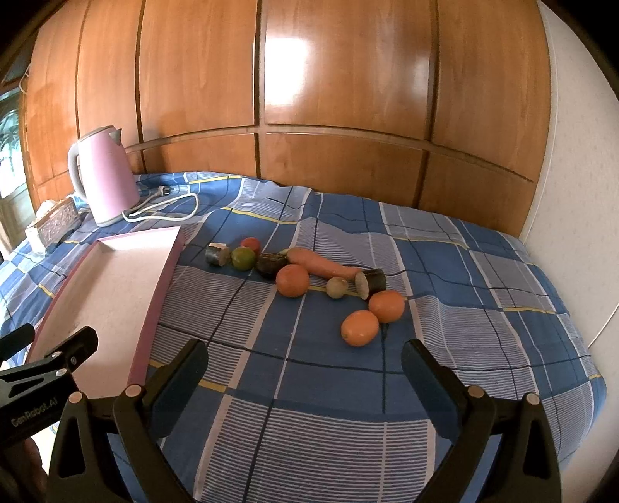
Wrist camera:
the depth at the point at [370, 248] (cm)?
Roughly 36.9 centimetres.
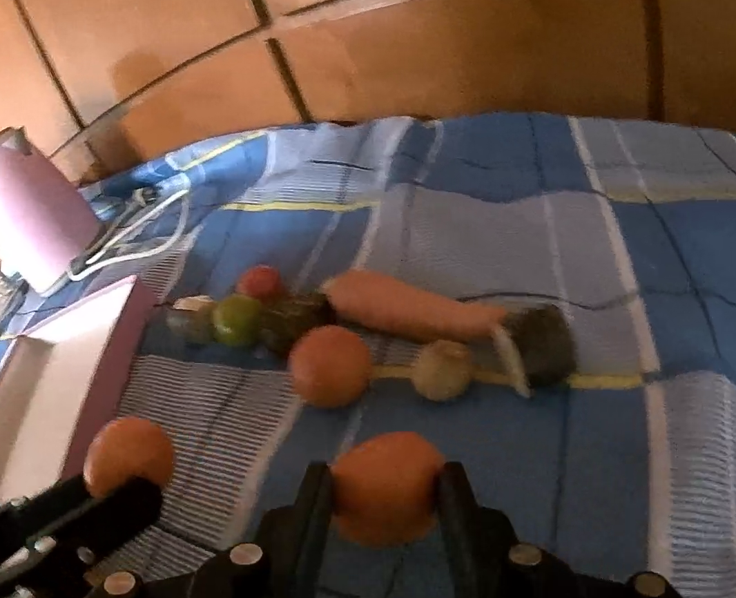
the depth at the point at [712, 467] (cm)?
Roughly 11.1 centimetres.
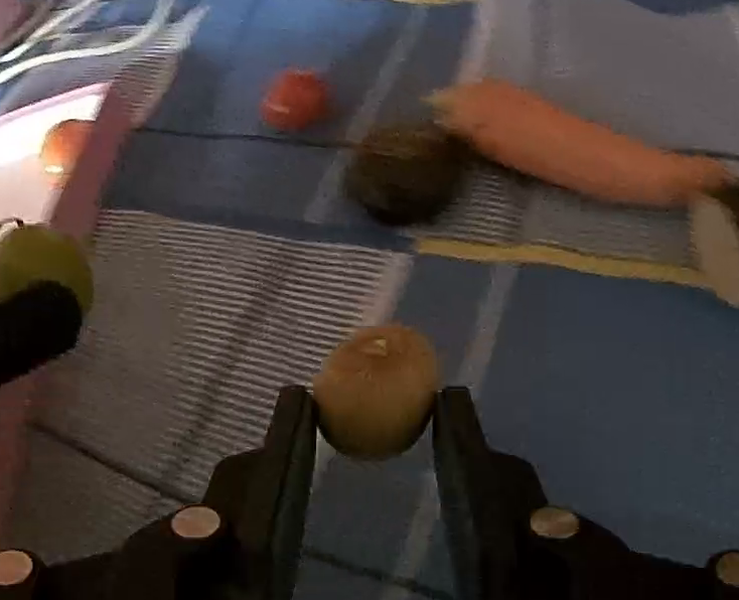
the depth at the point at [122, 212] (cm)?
Roughly 26.4 centimetres.
